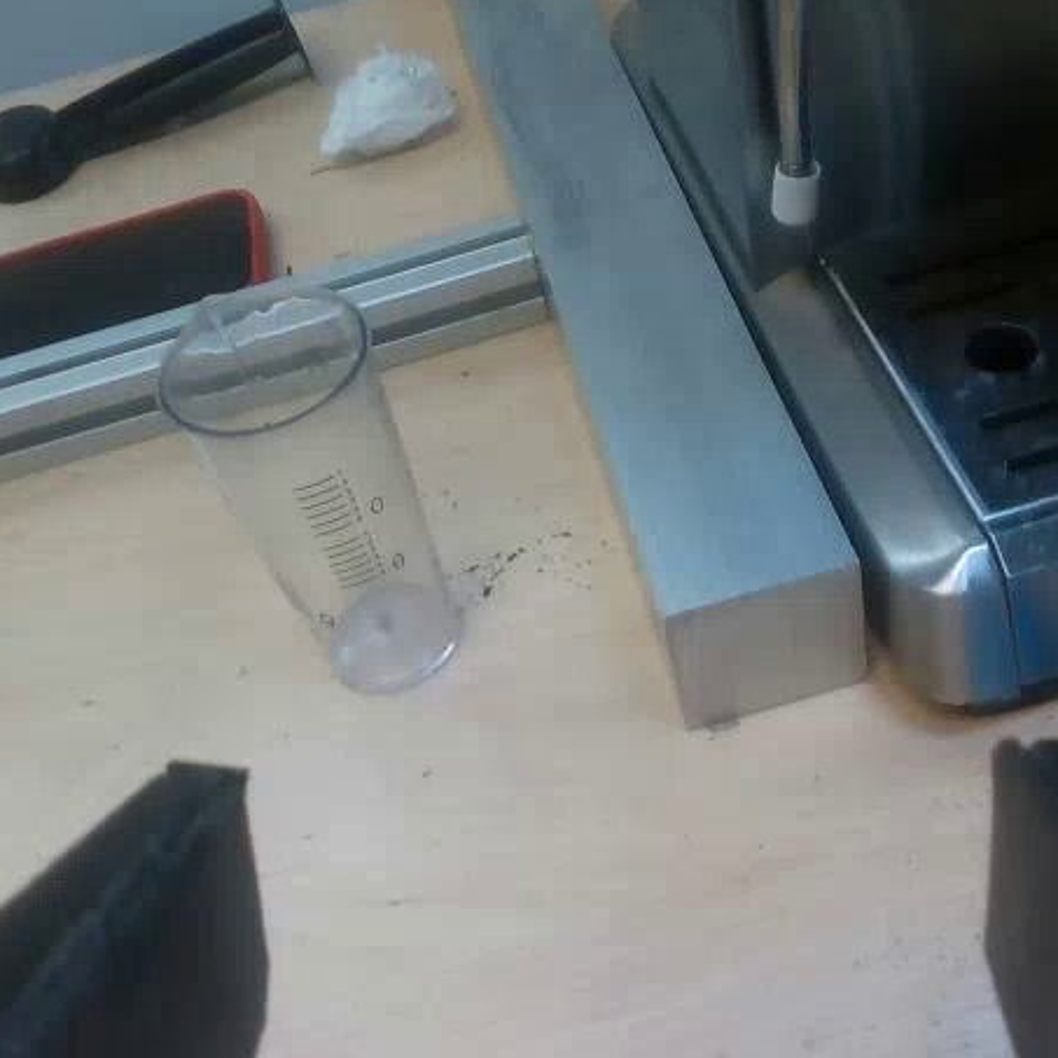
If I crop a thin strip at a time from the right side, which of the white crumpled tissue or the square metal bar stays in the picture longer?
The white crumpled tissue
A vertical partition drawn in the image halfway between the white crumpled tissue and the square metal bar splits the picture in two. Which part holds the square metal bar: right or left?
Right
